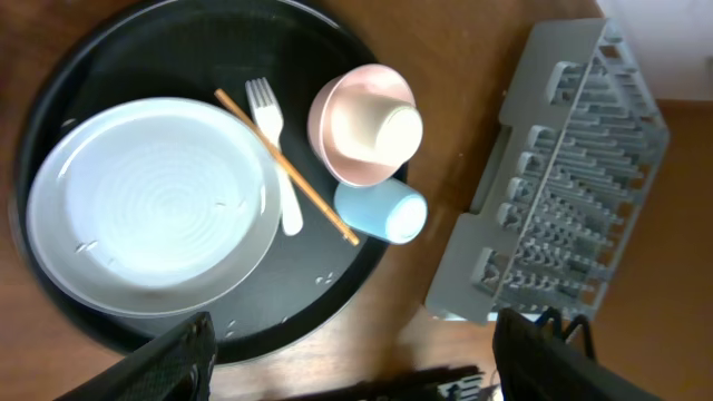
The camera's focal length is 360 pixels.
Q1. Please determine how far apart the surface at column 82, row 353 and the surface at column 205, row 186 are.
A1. about 176 mm

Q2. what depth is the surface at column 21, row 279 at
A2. about 269 mm

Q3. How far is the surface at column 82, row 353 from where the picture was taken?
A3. about 309 mm

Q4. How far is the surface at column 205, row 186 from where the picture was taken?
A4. about 327 mm

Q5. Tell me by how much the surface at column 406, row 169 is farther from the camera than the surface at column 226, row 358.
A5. about 69 mm

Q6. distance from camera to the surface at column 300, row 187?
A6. about 386 mm

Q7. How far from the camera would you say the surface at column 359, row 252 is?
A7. about 466 mm

